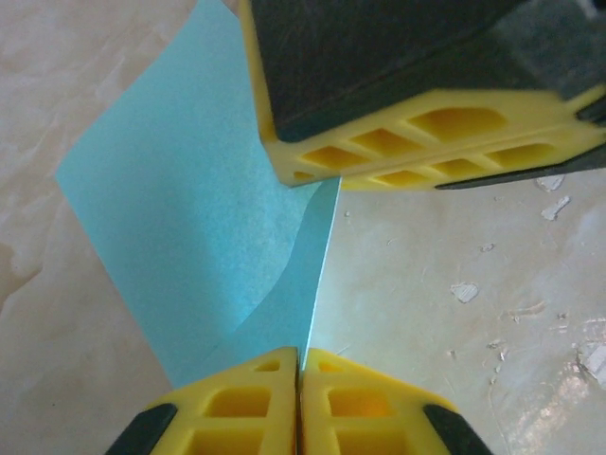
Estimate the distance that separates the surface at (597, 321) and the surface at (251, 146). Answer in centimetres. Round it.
13

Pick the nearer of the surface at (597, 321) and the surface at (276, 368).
surface at (276, 368)

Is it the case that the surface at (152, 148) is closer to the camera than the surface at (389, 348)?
no

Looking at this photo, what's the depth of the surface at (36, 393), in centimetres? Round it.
13

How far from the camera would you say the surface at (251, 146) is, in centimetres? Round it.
14

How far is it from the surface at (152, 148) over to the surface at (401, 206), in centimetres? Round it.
10

